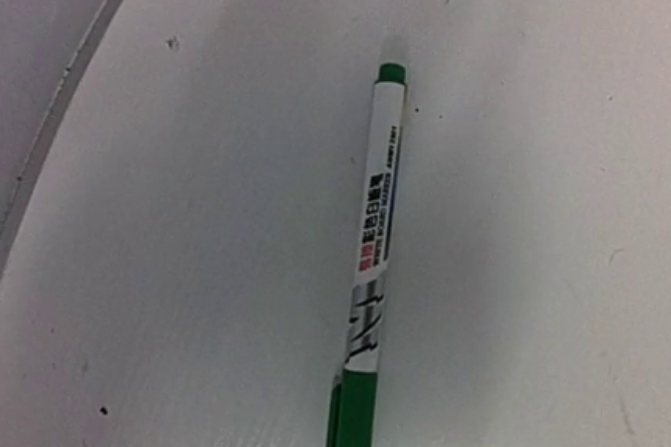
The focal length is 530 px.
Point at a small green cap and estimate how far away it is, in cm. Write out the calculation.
Location: (353, 396)
Edges: (329, 432), (371, 436)
Size in pixels = sqrt((371 - 329)^2 + (436 - 432)^2) = 42 px
True size ≈ 1.4 cm
Distance from the camera = focal length * true size / size in pixels = 530 * 1.4 / 42 = 17.7 cm
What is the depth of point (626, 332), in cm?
17.5
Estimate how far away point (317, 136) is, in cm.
17.6
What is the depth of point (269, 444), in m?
0.169
